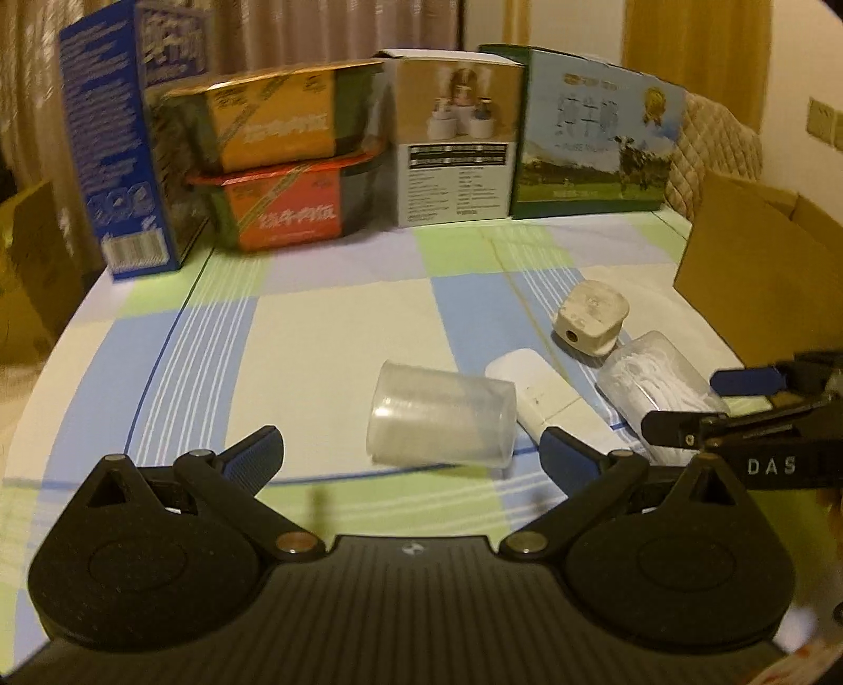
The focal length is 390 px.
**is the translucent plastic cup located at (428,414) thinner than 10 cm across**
Yep

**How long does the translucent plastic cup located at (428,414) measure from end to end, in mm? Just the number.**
73

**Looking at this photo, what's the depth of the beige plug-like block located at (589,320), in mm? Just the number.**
238

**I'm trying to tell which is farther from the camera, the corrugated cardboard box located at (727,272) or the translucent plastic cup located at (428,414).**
corrugated cardboard box

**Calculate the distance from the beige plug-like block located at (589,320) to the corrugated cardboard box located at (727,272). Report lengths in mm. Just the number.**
162

